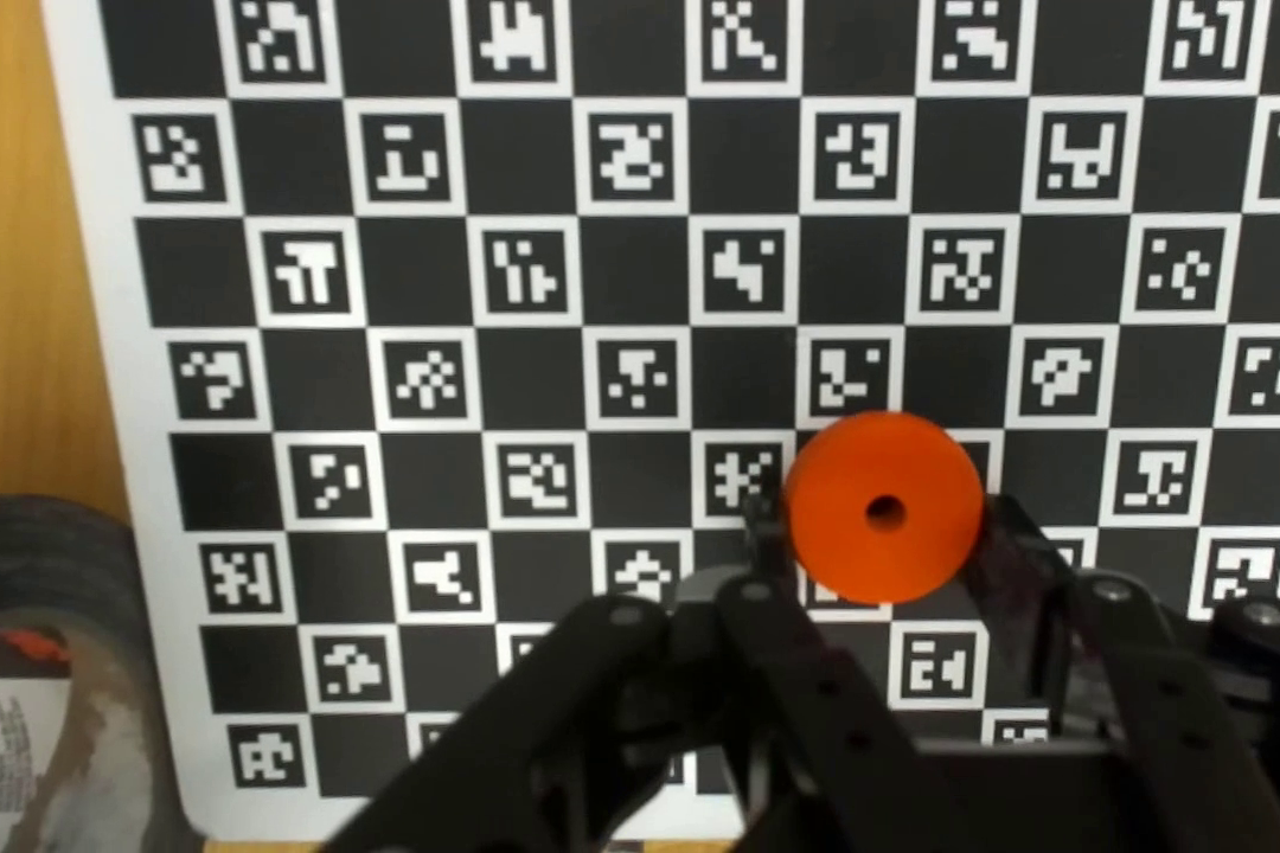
Question: Which half of the photo could be discarded by mistake without losing the orange circle, left or right?
Answer: Left

Question: To keep the orange circle in the shot while discarding one half, left or right, which half goes?
Answer: Left

